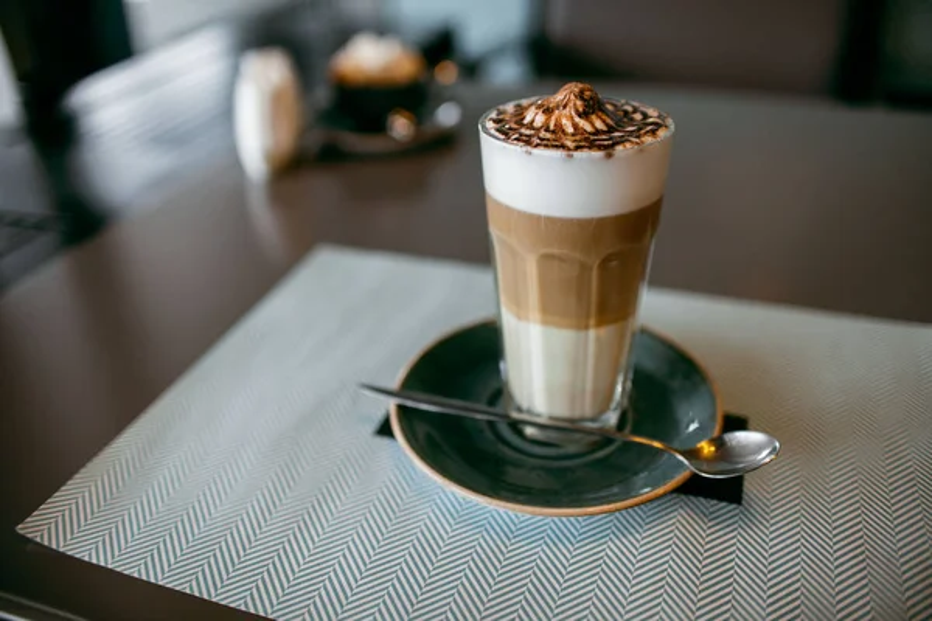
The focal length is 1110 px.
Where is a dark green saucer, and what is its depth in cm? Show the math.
Location: (547, 464)
Edges: (392, 427), (715, 433)
Size in pixels = √((715 - 392)² + (433 - 427)²) = 323 px
Physical size ≈ 15.2 cm
Depth = focal length · physical size / size in pixels = 1110 · 15.2 / 323 = 52.2 cm
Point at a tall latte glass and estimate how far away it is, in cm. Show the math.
Location: (572, 244)
Edges: (566, 418), (575, 83)
Size in pixels = √((575 - 566)² + (418 - 83)²) = 335 px
Physical size ≈ 15.5 cm
Depth = focal length · physical size / size in pixels = 1110 · 15.5 / 335 = 51.4 cm
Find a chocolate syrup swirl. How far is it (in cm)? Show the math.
Location: (578, 121)
Edges: (488, 121), (671, 123)
Size in pixels = √((671 - 488)² + (123 - 121)²) = 183 px
Physical size ≈ 8.1 cm
Depth = focal length · physical size / size in pixels = 1110 · 8.1 / 183 = 49.1 cm
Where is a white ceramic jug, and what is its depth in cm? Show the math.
Location: (266, 112)
Edges: (264, 179), (267, 48)
Size in pixels = √((267 - 264)² + (179 - 48)²) = 131 px
Physical size ≈ 9.9 cm
Depth = focal length · physical size / size in pixels = 1110 · 9.9 / 131 = 83.9 cm
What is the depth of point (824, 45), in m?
1.15
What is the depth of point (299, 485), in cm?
51.1
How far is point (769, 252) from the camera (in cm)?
71.0
